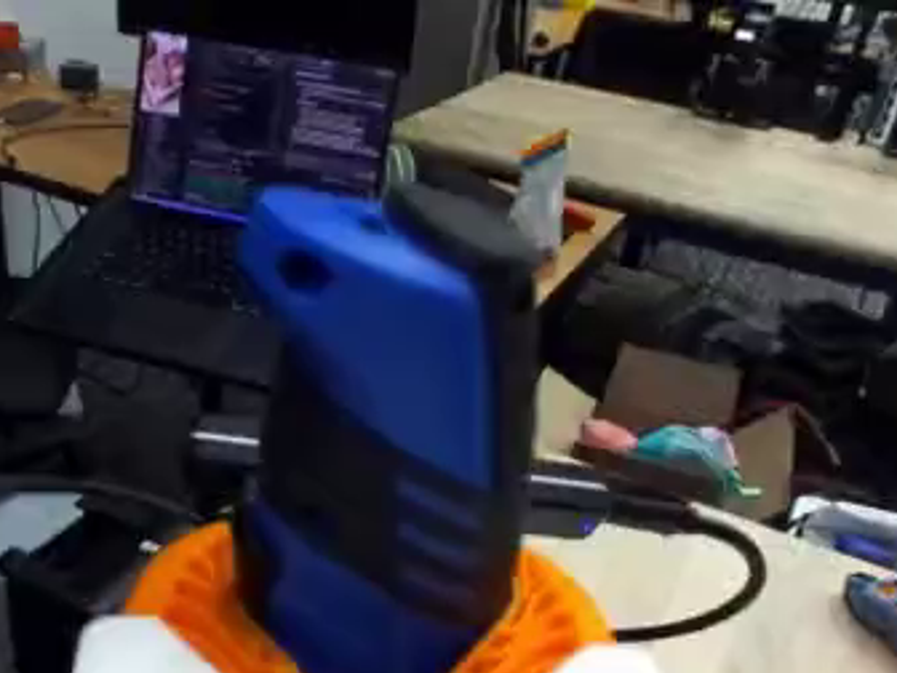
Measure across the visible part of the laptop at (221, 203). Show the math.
True size ~ 37.2 cm
Opposite edges: (152, 363), (287, 55)
Size in pixels = sqrt((287 - 152)**2 + (363 - 55)**2) = 336 px
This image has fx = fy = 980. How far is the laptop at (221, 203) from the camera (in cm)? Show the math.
Depth = focal length * true size / size in pixels = 980 * 37.2 / 336 = 108.5 cm
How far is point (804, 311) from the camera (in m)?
2.513
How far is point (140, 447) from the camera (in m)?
2.332
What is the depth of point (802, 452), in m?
1.107
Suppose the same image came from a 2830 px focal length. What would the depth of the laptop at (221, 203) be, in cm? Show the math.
Depth = focal length * true size / size in pixels = 2830 * 37.2 / 336 = 313.3 cm
